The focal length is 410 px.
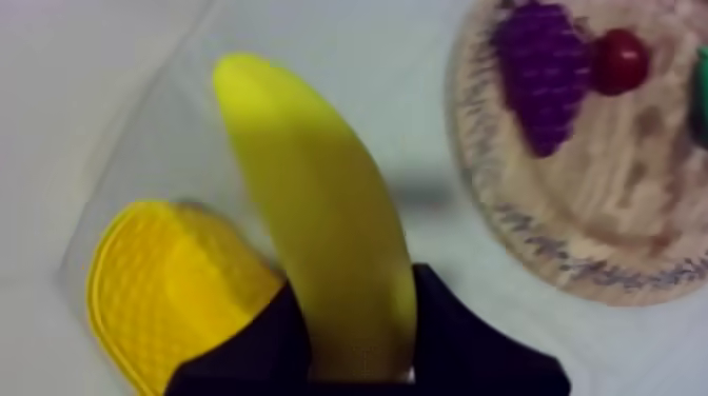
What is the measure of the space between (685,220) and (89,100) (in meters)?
0.605

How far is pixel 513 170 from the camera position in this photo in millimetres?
315

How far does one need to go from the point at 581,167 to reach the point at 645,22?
0.496 feet

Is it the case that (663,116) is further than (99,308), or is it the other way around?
(99,308)

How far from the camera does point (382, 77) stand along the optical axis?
0.349m

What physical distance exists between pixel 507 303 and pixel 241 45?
0.358 meters

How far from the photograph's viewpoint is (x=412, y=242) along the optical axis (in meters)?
0.356

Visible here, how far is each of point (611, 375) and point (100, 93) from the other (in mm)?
602

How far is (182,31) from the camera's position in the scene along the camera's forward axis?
39.8 cm

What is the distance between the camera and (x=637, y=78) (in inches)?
9.84

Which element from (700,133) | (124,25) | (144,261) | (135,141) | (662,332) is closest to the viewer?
(700,133)

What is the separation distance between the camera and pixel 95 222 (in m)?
0.480

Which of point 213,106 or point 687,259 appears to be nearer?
point 687,259

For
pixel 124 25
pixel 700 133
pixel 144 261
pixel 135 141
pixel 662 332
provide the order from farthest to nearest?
pixel 135 141 > pixel 144 261 > pixel 124 25 > pixel 662 332 > pixel 700 133

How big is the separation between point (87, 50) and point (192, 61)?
4.76 inches

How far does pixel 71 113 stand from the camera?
361mm

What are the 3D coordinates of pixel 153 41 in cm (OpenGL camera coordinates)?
(-21.8, 17.3, -38.0)

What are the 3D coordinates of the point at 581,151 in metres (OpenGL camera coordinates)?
(0.190, 0.041, -0.301)

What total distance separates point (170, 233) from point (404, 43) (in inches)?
11.91

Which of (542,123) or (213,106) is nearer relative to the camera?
(542,123)

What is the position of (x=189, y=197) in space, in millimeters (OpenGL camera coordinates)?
(-182, 3, -425)

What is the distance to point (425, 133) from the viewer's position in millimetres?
343

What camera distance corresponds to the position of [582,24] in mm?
284
